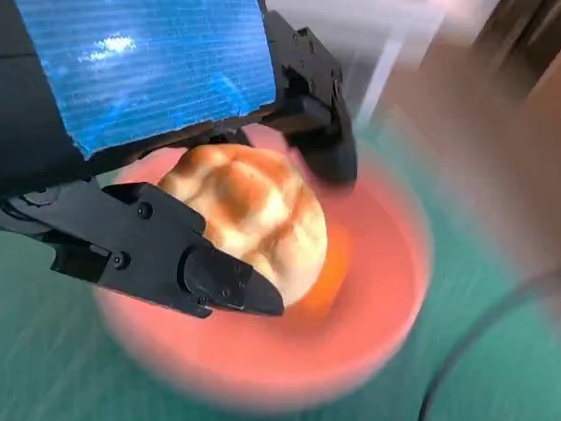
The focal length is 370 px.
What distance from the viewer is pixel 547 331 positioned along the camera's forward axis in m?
0.31

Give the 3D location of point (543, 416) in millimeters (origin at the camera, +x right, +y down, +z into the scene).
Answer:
(194, 152, 264)

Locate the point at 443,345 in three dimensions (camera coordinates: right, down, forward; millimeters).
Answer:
(132, 109, 290)

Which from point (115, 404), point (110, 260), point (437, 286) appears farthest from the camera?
point (437, 286)

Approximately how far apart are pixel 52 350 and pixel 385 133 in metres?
0.42

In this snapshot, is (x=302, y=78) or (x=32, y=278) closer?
(x=302, y=78)

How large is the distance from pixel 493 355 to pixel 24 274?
37.2cm

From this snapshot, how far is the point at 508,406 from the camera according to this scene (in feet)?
0.87

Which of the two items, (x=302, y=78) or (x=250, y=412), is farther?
(x=250, y=412)

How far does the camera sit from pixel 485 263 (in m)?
0.35

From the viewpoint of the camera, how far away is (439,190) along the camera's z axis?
419 mm

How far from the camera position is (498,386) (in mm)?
274

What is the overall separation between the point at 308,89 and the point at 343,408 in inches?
8.76

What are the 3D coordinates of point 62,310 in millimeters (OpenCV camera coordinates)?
(-156, 71, 259)

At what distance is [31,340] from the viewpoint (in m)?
0.24

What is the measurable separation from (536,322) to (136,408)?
13.09 inches

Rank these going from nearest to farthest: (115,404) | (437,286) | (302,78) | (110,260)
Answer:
(110,260) → (302,78) → (115,404) → (437,286)

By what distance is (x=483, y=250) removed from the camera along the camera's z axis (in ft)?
1.20

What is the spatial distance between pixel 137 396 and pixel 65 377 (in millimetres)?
48

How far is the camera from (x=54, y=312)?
0.26 metres

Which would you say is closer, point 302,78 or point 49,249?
point 302,78

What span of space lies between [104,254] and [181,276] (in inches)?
0.77

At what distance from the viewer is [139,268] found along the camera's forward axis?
82mm
